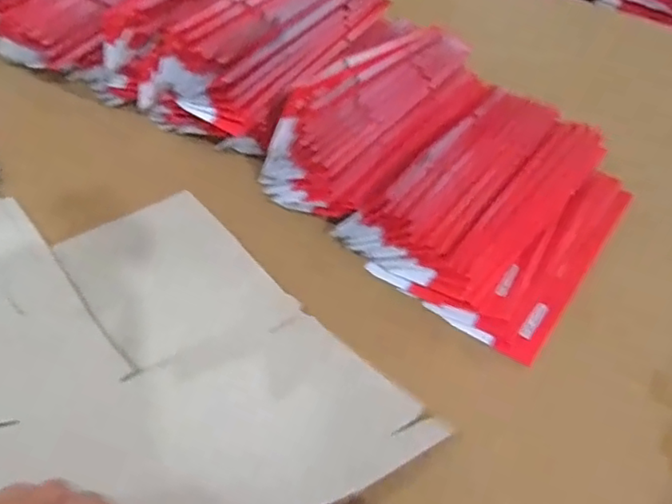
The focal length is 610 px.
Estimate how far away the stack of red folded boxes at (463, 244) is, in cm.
73.9
